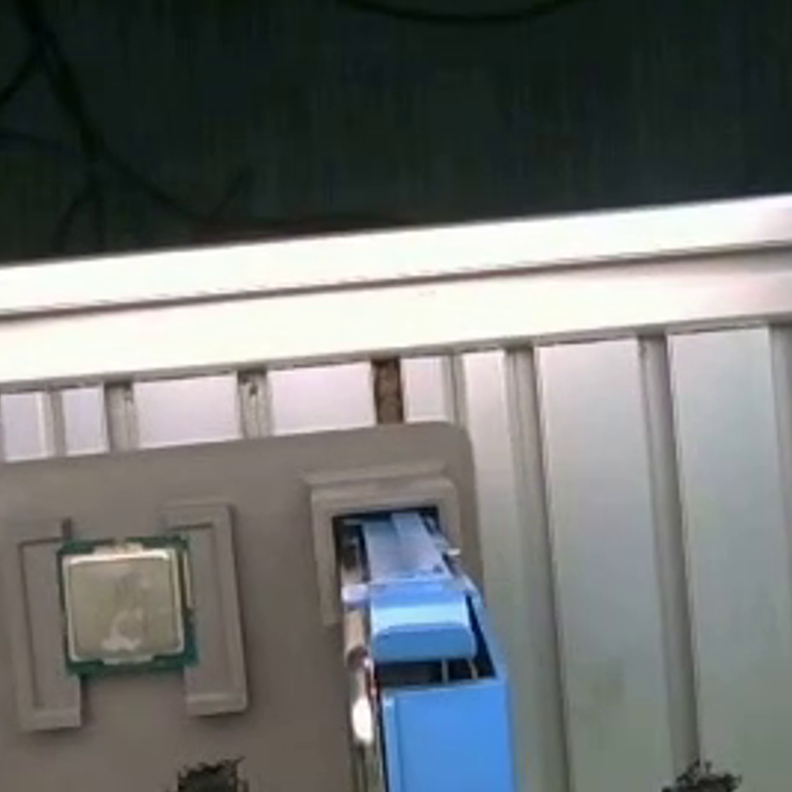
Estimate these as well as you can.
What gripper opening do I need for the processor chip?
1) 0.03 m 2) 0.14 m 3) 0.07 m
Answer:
1
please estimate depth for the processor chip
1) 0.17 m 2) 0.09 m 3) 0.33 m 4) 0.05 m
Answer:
3
